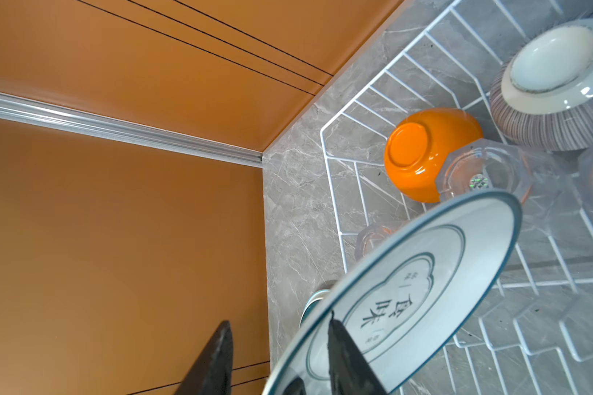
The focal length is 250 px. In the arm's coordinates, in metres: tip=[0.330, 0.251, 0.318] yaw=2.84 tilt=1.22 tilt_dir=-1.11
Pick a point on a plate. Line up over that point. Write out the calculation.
Plate: pixel (415, 288)
Spot straight below the gripper: (307, 328)
Offset right in the image ≈ 0.000 m
Offset up in the image ≈ 0.011 m
Image right, in the arm's axes = (cos(yaw), sin(yaw)) = (cos(2.84), sin(2.84)) = (-0.955, 0.297)
Image up, in the arm's axes = (-sin(yaw), cos(yaw)) = (-0.297, -0.955)
Move = offset right · image right + offset up · image up = 0.000 · (-0.955, 0.297) + 0.011 · (-0.297, -0.955) = (-0.003, -0.011) m
New position = tip + move = (0.330, 0.251) + (-0.003, -0.011) = (0.327, 0.240) m
Distance to move = √((-0.003)² + (-0.011)²) = 0.011 m
Lined up before moving (within 0.02 m)? 0.011 < 0.02, so yes
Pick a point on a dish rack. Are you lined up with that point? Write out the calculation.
Dish rack: pixel (541, 355)
Spot straight below the gripper: (307, 328)
Offset right in the image ≈ -0.022 m (measured in the arm's xy plane; from this camera angle, the point appears right of the landing spot)
Offset up in the image ≈ -0.055 m
Image right, in the arm's axes = (cos(yaw), sin(yaw)) = (cos(2.84), sin(2.84)) = (-0.955, 0.297)
Image up, in the arm's axes = (-sin(yaw), cos(yaw)) = (-0.297, -0.955)
Move = offset right · image right + offset up · image up = -0.022 · (-0.955, 0.297) + (-0.055) · (-0.297, -0.955) = (0.037, 0.046) m
New position = tip + move = (0.330, 0.251) + (0.037, 0.046) = (0.367, 0.297) m
Distance to move = √(0.037² + 0.046²) = 0.059 m
Lined up (within 0.02 m)? 0.059 ≥ 0.02, so no
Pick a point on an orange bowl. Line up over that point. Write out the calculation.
Orange bowl: pixel (434, 131)
Spot straight below the gripper: (307, 328)
Offset right in the image ≈ -0.041 m (measured in the arm's xy plane; from this camera angle, the point appears right of the landing spot)
Offset up in the image ≈ 0.162 m
Image right, in the arm's axes = (cos(yaw), sin(yaw)) = (cos(2.84), sin(2.84)) = (-0.955, 0.297)
Image up, in the arm's axes = (-sin(yaw), cos(yaw)) = (-0.297, -0.955)
Move = offset right · image right + offset up · image up = -0.041 · (-0.955, 0.297) + 0.162 · (-0.297, -0.955) = (-0.009, -0.167) m
New position = tip + move = (0.330, 0.251) + (-0.009, -0.167) = (0.321, 0.084) m
Distance to move = √((-0.009)² + (-0.167)²) = 0.167 m
Lined up before moving (within 0.02 m)? 0.167 ≥ 0.02, so no
